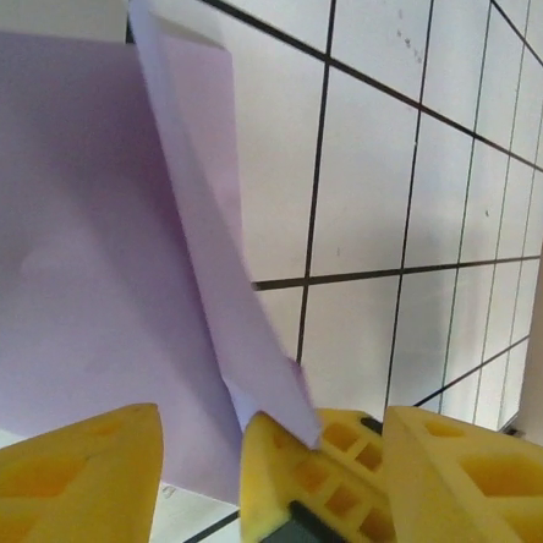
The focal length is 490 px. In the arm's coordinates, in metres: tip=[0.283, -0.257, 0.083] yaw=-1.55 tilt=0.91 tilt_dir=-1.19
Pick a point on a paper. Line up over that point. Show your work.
Paper: at (109, 299)
Where the gripper would land: (74, 342)
Offset right in the image: about 0.012 m
Offset up in the image: about 0.011 m
Image right, in the arm's axes = (cos(yaw), sin(yaw)) = (cos(-1.55), sin(-1.55)) = (0.021, -1.000)
Image up, in the arm's axes = (-sin(yaw), cos(yaw)) = (1.000, 0.021)
Move = offset right * image right + offset up * image up = 0.012 * (0.021, -1.000) + 0.011 * (1.000, 0.021) = (0.011, -0.012) m
New position = tip + move = (0.283, -0.257) + (0.011, -0.012) = (0.294, -0.269) m
Distance to move = sqrt(0.011^2 + (-0.012)^2) = 0.016 m
Lined up before the move (within 0.02 m)? 0.016 < 0.02, so yes
